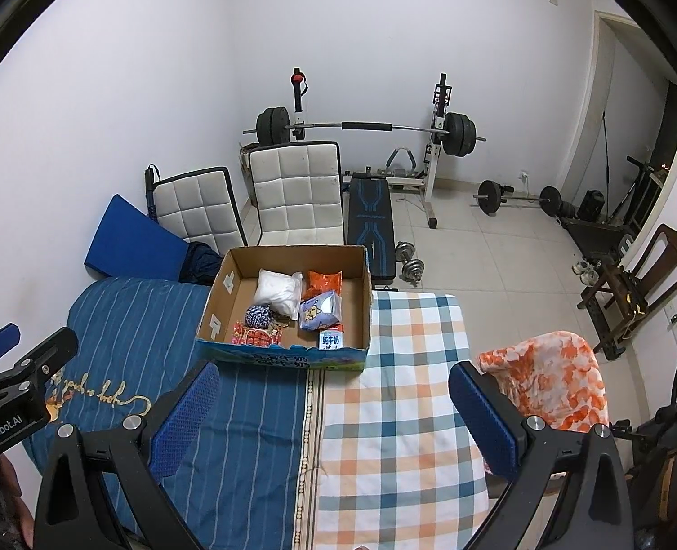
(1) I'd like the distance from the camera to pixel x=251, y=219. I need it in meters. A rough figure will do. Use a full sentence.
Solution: The distance between the lens and pixel x=251, y=219 is 2.04 meters.
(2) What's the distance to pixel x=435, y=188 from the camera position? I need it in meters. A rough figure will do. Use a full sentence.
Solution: Pixel x=435, y=188 has a depth from the camera of 2.32 meters.
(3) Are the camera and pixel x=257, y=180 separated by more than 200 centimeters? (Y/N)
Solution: N
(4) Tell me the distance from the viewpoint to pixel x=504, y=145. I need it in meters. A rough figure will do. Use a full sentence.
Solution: Relative to the camera, pixel x=504, y=145 sits at a depth of 1.89 meters.
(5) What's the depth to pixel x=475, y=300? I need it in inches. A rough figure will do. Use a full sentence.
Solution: From the viewpoint of this photo, pixel x=475, y=300 is 60 inches away.
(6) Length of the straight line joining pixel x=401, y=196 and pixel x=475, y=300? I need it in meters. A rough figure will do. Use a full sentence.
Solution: The actual distance between pixel x=401, y=196 and pixel x=475, y=300 is close to 1.11 meters.
